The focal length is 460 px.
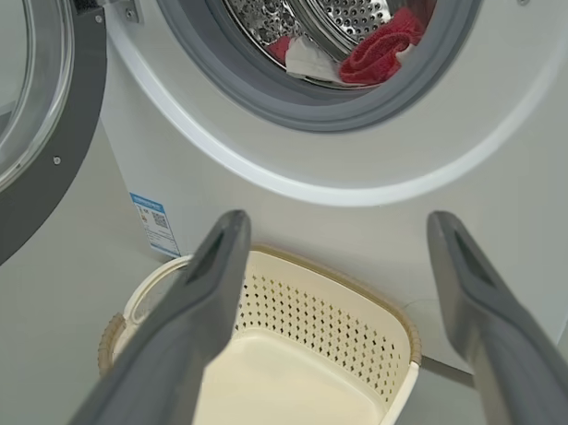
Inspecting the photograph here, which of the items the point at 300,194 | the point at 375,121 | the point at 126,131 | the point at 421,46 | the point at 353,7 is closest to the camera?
the point at 421,46

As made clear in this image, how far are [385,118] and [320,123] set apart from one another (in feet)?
0.209

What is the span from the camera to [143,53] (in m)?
0.485

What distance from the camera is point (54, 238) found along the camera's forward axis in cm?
77.9

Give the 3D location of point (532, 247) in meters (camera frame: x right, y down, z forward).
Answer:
(0.202, 0.029, 0.358)

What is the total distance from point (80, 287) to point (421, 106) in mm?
558

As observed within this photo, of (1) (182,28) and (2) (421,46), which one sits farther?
(1) (182,28)

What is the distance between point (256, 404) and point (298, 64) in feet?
1.214

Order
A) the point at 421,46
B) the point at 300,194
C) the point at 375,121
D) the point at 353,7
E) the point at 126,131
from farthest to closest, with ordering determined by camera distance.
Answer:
1. the point at 353,7
2. the point at 126,131
3. the point at 300,194
4. the point at 375,121
5. the point at 421,46

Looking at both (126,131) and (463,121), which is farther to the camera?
(126,131)

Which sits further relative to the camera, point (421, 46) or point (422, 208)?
point (422, 208)

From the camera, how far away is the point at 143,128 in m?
0.533

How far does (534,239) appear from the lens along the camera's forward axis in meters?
0.353

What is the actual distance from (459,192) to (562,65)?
12.6 centimetres

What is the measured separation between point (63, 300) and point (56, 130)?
33.9 centimetres

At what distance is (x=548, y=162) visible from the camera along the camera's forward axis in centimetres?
31.0

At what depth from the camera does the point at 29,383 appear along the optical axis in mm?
568

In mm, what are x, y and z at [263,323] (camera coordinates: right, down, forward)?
(-24, 136, 578)

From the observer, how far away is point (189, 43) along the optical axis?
0.446m

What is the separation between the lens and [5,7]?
1.230 feet

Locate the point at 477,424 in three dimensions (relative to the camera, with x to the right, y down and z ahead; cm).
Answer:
(20.3, 22.3, 47.7)

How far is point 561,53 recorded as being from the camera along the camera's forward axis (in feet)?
0.875

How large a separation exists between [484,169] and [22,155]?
1.250ft
